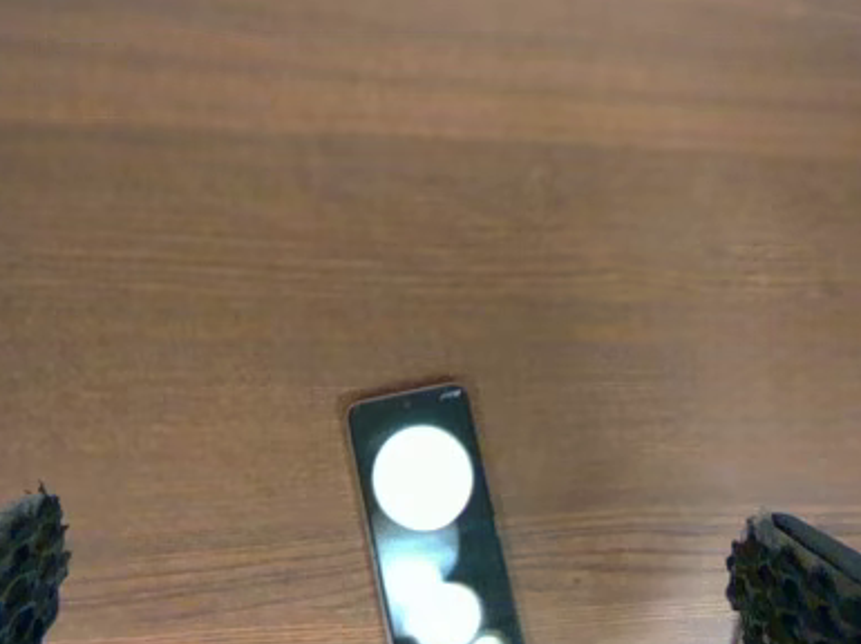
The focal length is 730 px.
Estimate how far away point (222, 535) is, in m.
0.39
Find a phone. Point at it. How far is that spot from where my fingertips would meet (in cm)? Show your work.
Where the fingertips would meet: pixel (407, 546), depth ≈ 9.5 cm
Phone: pixel (446, 589), depth ≈ 39.4 cm
Ahead = object depth - fingertip depth = 39.4 - 9.5 = 29.9 cm
Right of the fingertips ≈ 1.8 cm
Down from the fingertips ≈ 12.9 cm
Distance = √(ahead² + right² + down²) = √(29.9² + 1.8² + 12.9²) = 32.6 cm
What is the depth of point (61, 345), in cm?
39.5
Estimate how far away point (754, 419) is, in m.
0.46
